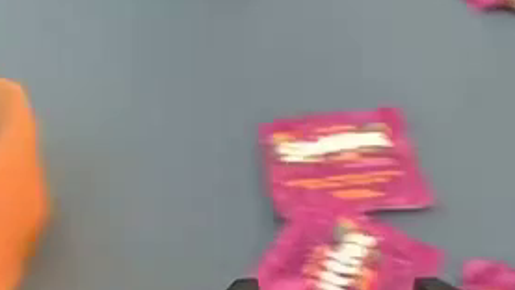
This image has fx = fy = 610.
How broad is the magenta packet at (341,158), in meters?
My estimate is 0.081 meters.
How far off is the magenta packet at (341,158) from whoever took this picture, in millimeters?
Somewhere near 324 millimeters.
